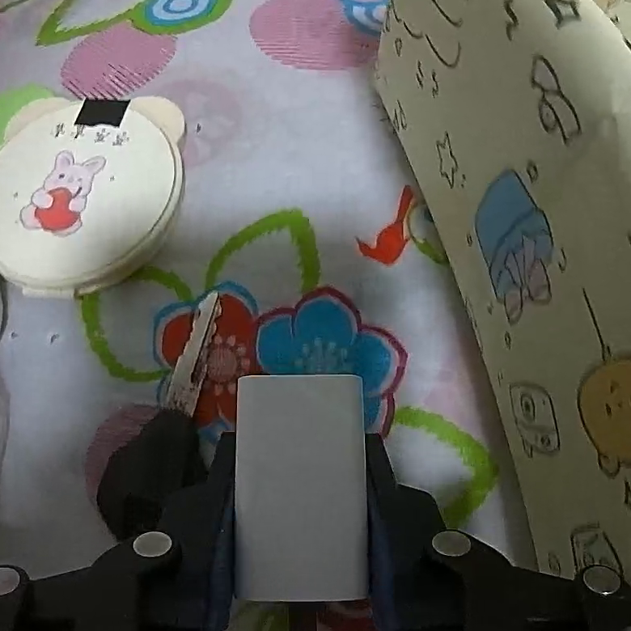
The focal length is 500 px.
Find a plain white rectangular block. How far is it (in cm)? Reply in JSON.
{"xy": [300, 429], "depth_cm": 9.6}
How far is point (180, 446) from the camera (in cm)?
12.7
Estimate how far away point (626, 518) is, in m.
0.068
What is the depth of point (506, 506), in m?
0.123
